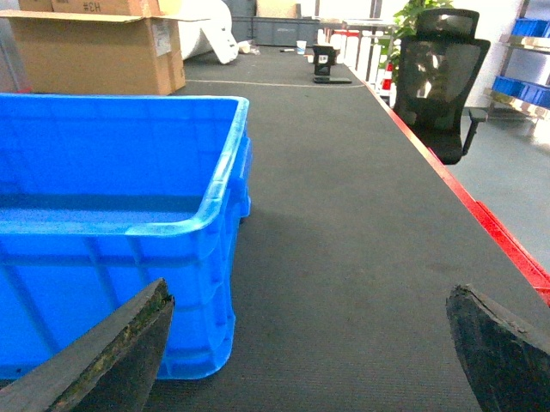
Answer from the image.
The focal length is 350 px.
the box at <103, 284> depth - 23.6 cm
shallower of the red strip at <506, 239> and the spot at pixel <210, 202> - The spot at pixel <210, 202>
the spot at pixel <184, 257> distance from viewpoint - 22.8 cm
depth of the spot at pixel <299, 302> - 38.6 cm
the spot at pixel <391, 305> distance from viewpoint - 38.7 cm
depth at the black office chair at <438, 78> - 202.3 cm
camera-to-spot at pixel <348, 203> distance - 58.7 cm
